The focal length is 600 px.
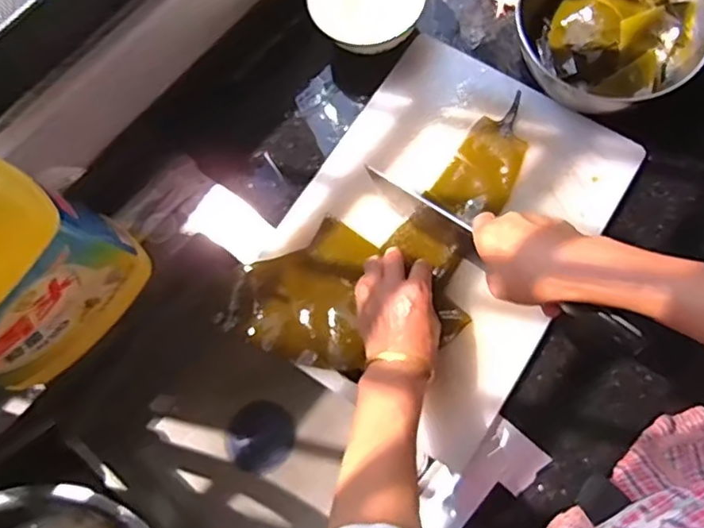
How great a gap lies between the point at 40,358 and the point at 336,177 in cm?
33.0

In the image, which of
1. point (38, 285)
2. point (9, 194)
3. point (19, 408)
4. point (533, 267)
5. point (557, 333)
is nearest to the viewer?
point (533, 267)

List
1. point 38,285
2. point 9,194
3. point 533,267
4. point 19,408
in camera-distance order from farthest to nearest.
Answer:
point 19,408 → point 38,285 → point 9,194 → point 533,267

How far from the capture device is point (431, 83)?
665 mm

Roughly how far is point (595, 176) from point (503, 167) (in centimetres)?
10.0

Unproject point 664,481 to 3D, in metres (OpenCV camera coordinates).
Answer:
(0.239, 0.165, 0.442)

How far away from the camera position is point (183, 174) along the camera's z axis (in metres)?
0.713

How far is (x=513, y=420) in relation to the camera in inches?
23.09

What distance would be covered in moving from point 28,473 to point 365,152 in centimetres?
49.1

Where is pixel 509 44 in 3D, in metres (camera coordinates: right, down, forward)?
(0.189, -0.262, 0.685)

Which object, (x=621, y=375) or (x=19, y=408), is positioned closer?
(x=621, y=375)

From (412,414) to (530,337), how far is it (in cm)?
17.5

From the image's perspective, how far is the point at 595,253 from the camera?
39.8cm

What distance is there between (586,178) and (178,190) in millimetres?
452

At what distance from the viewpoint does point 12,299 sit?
525 millimetres

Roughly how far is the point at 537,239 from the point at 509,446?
248 millimetres

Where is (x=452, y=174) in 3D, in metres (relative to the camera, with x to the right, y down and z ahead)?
(0.109, -0.097, 0.633)

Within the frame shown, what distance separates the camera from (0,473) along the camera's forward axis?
2.274 ft

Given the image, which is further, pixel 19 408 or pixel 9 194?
pixel 19 408

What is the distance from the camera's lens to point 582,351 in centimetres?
59.2

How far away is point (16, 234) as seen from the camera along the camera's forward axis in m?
0.492

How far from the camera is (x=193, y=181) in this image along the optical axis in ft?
2.320
